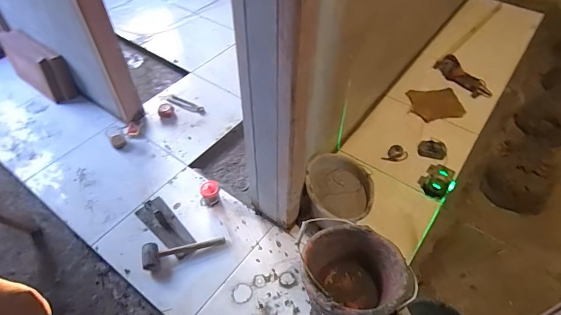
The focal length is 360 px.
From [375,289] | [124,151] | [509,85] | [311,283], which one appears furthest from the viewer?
[509,85]

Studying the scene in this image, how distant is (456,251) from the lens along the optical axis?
141.6cm

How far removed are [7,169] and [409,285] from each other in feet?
6.193

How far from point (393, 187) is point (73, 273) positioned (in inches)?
53.17

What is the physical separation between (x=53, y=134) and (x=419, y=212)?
1828mm

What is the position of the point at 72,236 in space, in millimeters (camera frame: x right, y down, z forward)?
(-849, 321, 1477)

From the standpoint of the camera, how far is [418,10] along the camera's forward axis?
1.852 m

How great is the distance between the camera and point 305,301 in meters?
1.251

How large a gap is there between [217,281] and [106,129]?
3.287 feet

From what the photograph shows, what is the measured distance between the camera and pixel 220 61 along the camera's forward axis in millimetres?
2203

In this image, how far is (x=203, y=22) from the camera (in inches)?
100.20

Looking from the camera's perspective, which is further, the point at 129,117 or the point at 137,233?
the point at 129,117

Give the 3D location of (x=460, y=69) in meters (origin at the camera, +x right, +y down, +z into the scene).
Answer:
(1.004, -0.489, 2.013)

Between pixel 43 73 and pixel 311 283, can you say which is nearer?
pixel 311 283

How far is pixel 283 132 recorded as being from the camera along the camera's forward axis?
1.063 m

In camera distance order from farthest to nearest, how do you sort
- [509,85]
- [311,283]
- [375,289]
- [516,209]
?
1. [509,85]
2. [516,209]
3. [375,289]
4. [311,283]

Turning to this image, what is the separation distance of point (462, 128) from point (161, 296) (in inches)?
61.43

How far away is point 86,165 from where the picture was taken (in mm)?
1714

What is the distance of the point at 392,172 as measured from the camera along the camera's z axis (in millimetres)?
1633

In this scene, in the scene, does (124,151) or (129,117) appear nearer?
(124,151)

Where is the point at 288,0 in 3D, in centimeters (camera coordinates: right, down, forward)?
(1.7, -32.9, 75.4)

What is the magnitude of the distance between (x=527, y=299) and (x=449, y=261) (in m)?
0.275

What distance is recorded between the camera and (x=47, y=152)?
1.779 m
